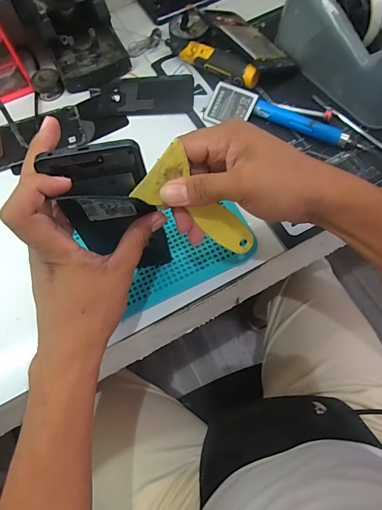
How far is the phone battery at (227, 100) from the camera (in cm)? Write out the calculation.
Opposite edges: (232, 84), (213, 124)
Real size parallel to the image plane ≈ 5.5 cm
Size in the image = sqrt((232 - 213)^2 + (124 - 84)^2) = 44 px
Focal length ≈ 360 px
Distance = focal length * real size / size in the image = 360 * 5.5 / 44 = 45.0 cm
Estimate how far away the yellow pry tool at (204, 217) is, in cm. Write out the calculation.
Opposite edges: (152, 166), (252, 246)
Real size parallel to the image plane ≈ 10.7 cm
Size in the image = sqrt((252 - 152)^2 + (246 - 166)^2) = 128 px
Distance = focal length * real size / size in the image = 360 * 10.7 / 128 = 30.1 cm
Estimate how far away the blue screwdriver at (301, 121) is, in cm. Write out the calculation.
Opposite edges: (254, 106), (363, 148)
Real size parallel to the image plane ≈ 14.1 cm
Size in the image = sqrt((363 - 254)^2 + (148 - 106)^2) = 117 px
Distance = focal length * real size / size in the image = 360 * 14.1 / 117 = 43.4 cm
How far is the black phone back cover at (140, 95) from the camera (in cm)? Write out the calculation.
Opposite edges: (99, 99), (193, 93)
Real size parallel to the image plane ≈ 12.8 cm
Size in the image = sqrt((193 - 99)^2 + (99 - 93)^2) = 94 px
Distance = focal length * real size / size in the image = 360 * 12.8 / 94 = 49.0 cm
